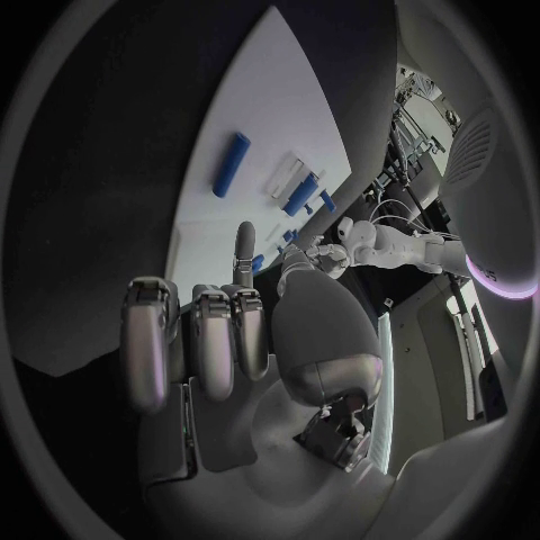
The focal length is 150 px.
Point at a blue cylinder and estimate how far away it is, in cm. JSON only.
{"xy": [241, 143], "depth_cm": 10.3}
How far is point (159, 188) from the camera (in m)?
0.10
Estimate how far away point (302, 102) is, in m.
0.11
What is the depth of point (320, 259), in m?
0.42
